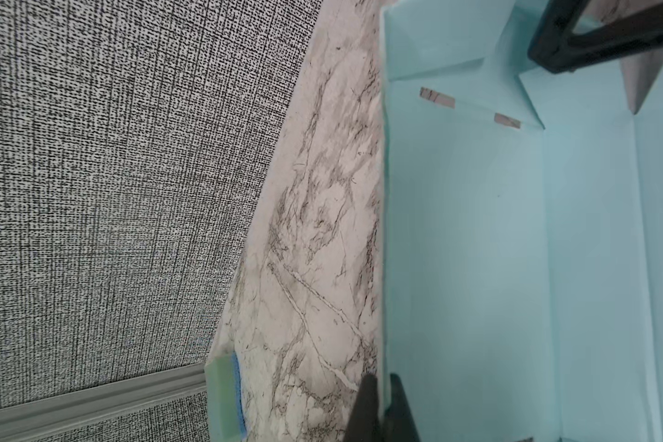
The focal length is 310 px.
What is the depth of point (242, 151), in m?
0.446
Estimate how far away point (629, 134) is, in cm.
14.4
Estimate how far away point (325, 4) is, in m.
0.346
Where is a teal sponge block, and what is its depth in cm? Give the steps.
Location: (222, 369)
Edge pixels: (206, 402), (241, 398)
Apparent size = √((241 - 206)² + (402 - 398)²) = 35 px
True size ≈ 5.5 cm
Depth = focal length · true size / apparent size = 310 · 5.5 / 35 = 48.7 cm
